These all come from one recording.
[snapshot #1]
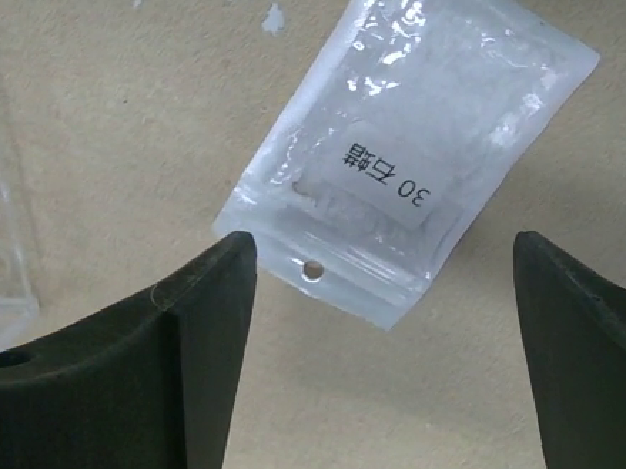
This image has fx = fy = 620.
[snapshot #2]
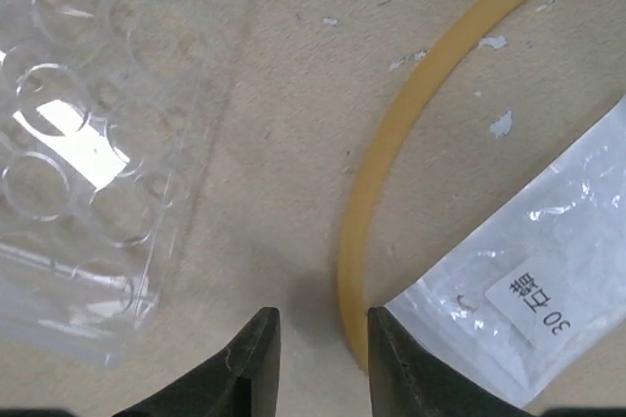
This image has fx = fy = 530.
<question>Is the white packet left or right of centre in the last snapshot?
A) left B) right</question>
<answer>B</answer>
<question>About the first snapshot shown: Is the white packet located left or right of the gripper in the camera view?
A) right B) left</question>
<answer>A</answer>
